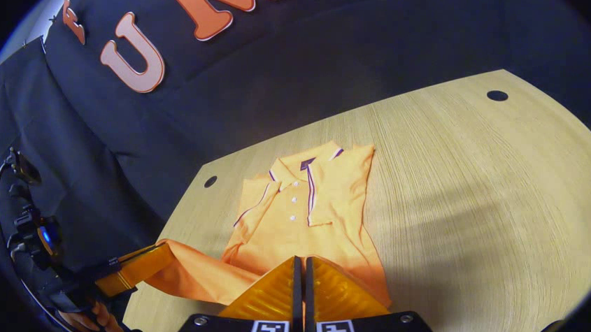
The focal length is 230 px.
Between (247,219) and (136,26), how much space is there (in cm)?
64.9

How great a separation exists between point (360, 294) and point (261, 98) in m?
0.579

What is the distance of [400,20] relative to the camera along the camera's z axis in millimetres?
361

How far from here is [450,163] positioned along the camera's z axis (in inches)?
11.74

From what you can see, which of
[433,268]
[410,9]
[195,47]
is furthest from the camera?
[195,47]

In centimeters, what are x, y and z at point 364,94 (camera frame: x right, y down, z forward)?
(18.2, -21.4, 54.7)

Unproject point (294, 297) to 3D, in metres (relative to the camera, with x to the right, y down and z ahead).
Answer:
(-0.001, 0.072, 0.092)

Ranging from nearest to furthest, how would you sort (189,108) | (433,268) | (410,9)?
(433,268) → (410,9) → (189,108)

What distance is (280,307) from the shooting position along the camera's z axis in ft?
0.276

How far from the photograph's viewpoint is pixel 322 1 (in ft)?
1.154

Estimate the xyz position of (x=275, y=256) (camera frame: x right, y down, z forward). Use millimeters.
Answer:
(-31, 156, 318)

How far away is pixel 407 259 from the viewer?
0.225 metres

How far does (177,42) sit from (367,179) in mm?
583

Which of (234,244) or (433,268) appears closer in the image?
(433,268)

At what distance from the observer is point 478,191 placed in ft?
0.771

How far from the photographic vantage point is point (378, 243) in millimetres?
265

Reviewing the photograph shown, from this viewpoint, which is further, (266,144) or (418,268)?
(266,144)

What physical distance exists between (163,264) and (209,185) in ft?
1.446

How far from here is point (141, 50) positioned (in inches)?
17.61

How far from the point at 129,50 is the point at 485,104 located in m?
0.948

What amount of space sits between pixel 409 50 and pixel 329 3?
0.227 metres

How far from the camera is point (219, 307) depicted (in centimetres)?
27.4
